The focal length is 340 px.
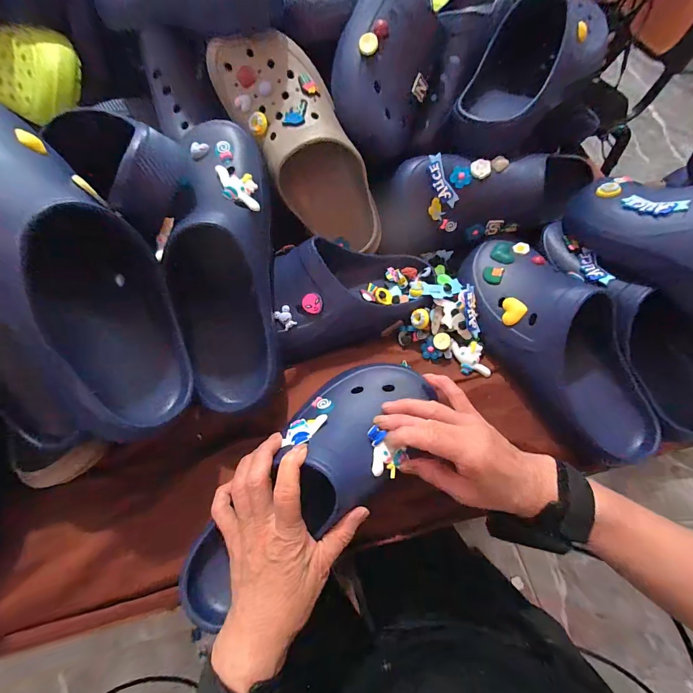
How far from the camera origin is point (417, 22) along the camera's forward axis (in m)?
0.371

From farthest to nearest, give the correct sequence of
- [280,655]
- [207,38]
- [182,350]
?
[207,38] → [182,350] → [280,655]

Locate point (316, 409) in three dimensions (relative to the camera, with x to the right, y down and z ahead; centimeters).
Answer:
(-3.1, 6.3, 34.6)

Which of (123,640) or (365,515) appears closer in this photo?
(365,515)

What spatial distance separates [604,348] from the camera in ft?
1.232

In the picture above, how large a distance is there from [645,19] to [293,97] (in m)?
1.062

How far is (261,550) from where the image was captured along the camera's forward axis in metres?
0.271

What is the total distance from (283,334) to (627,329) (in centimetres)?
37.8

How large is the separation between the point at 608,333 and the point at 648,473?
0.887 metres

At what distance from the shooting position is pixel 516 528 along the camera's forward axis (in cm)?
33.5

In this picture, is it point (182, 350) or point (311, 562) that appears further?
point (182, 350)

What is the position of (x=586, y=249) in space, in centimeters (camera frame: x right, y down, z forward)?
(30.0, -12.1, 42.9)

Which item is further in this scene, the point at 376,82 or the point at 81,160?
the point at 376,82

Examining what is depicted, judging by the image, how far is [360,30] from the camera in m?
0.371

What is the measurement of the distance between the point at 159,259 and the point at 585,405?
1.470ft

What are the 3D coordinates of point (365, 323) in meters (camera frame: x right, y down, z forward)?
(0.024, -0.028, 0.424)

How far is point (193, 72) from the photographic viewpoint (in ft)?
1.305

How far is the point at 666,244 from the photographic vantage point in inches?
13.78

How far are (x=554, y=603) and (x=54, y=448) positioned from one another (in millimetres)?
1049

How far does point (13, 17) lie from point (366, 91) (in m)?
0.445

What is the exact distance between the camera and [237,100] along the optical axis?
394 mm

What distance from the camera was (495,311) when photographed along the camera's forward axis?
41.3 cm

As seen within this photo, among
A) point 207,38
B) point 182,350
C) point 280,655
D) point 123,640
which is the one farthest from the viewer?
point 123,640
